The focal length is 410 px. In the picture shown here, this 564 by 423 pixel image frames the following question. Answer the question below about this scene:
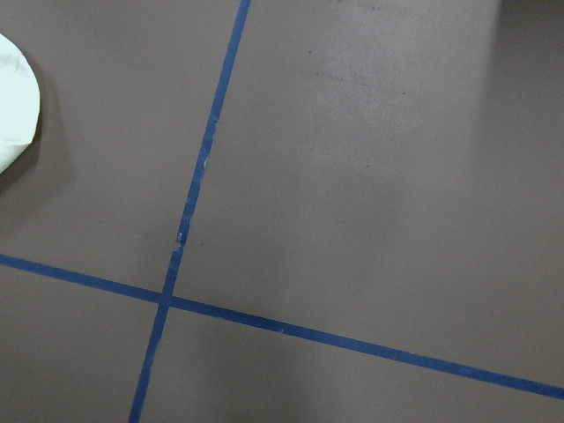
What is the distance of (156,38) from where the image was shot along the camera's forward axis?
0.41 meters

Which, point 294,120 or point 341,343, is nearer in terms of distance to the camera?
point 341,343

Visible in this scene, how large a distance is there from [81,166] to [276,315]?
0.776 feet

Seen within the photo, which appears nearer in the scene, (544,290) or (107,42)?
(544,290)

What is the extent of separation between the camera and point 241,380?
0.37 metres

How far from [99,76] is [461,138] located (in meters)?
0.36

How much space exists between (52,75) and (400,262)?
38.7 cm

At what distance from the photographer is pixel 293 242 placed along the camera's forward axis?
15.00 inches

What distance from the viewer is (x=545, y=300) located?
14.52 inches

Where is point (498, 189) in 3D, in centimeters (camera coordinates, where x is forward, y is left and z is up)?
(38.1, -20.1, 1.9)

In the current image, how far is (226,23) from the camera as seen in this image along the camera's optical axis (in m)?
0.41

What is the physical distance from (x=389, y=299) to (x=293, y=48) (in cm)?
25.8

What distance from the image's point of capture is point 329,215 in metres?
0.38

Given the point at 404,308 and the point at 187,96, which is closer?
the point at 404,308

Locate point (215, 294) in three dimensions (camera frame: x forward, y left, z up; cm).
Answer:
(37.8, 6.3, -7.9)

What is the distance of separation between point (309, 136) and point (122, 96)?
0.19m

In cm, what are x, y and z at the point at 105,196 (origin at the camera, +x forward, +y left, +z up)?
(39.2, 17.1, 1.3)

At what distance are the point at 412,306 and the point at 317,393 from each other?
0.382ft

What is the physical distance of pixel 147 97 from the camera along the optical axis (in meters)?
0.40

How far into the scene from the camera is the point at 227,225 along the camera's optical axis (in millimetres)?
385

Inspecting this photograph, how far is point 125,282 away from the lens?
1.254 ft
